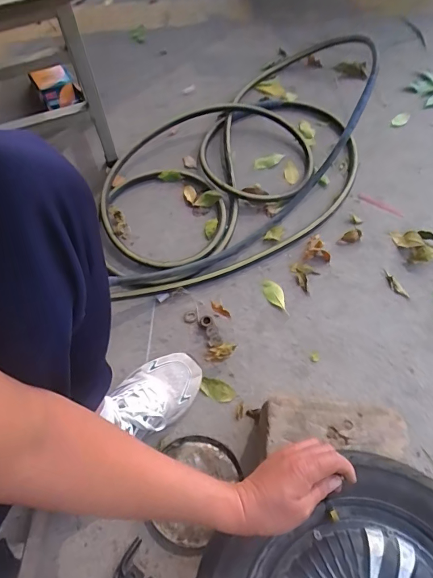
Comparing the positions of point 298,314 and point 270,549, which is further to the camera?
point 298,314

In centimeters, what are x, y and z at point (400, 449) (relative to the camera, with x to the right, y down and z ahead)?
(24.6, 21.4, 53.9)

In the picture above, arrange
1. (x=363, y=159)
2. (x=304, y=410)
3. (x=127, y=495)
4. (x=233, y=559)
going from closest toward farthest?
(x=127, y=495) → (x=233, y=559) → (x=304, y=410) → (x=363, y=159)

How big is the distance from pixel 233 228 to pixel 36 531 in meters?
0.597

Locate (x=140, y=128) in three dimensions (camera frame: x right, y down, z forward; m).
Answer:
(-0.175, -0.367, 0.926)

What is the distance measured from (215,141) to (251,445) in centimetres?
67.0

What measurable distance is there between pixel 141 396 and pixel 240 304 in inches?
9.88

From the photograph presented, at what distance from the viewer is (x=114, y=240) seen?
78.7 cm

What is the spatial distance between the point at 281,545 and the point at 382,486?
132 mm

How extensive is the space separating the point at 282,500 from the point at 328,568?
3.96 inches

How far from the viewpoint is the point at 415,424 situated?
652 mm

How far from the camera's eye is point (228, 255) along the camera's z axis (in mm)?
782

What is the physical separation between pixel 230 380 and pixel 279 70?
82.4 centimetres

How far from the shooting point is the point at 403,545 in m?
0.436

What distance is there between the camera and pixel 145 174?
0.877 m

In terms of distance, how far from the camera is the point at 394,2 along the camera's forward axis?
48.26 inches

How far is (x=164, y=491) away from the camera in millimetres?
370

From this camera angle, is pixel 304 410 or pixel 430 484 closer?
pixel 430 484

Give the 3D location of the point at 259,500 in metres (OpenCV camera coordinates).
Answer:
(0.044, 0.213, 0.408)

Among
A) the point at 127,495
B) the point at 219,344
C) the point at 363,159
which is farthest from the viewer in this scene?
the point at 363,159

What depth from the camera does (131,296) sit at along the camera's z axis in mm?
720

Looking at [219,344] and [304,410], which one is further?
[219,344]

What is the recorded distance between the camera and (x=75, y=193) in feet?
0.970
